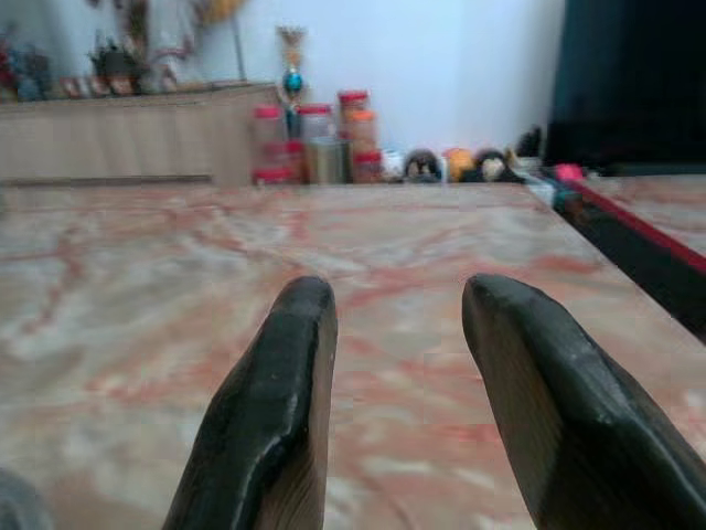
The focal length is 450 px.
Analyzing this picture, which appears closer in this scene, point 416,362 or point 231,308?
point 416,362

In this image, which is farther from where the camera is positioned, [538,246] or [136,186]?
[136,186]

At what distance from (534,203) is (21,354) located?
674mm

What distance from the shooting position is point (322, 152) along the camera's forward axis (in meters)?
1.18

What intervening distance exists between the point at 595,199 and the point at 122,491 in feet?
2.63

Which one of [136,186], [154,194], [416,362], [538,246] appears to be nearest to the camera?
[416,362]

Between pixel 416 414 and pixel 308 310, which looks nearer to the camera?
pixel 308 310

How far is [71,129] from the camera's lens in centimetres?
96.5

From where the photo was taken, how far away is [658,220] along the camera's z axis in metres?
0.60

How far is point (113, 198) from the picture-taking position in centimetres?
82.1

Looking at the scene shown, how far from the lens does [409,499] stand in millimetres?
227

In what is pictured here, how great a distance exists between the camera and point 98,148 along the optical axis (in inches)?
38.54

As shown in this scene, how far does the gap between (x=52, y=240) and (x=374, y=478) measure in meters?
0.60

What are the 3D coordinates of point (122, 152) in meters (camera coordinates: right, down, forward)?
(-0.505, -0.235, 0.978)

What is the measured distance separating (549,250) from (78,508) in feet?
1.59

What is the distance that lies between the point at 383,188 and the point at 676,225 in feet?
1.52

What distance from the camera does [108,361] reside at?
1.134 ft

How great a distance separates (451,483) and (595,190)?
0.71 meters

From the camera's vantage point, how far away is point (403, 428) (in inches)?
10.64

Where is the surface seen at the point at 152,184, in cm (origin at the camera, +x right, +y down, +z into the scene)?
(-45.2, -16.9, 100.7)

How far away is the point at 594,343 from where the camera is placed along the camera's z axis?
67 millimetres

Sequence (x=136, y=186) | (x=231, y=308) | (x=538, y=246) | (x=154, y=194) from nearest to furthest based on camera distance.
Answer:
1. (x=231, y=308)
2. (x=538, y=246)
3. (x=154, y=194)
4. (x=136, y=186)

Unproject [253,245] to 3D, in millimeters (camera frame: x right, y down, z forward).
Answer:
(-126, -18, 562)
